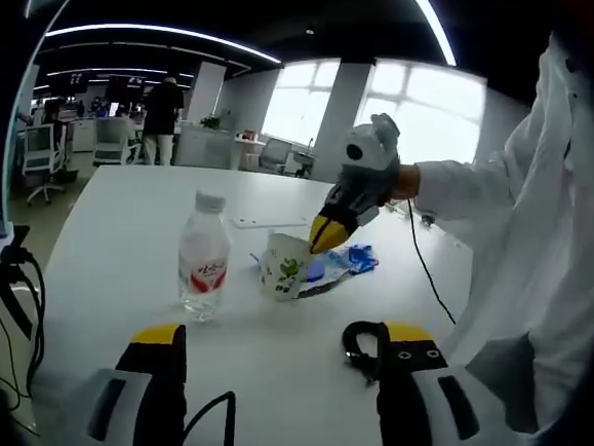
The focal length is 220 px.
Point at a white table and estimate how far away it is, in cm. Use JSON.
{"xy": [130, 233], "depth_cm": 37.7}
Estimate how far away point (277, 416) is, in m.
0.172
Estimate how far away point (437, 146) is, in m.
1.920
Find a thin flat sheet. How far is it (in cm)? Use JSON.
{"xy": [270, 221], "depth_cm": 63.8}
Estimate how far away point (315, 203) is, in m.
0.948
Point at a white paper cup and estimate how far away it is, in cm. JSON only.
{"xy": [281, 266], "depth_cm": 26.4}
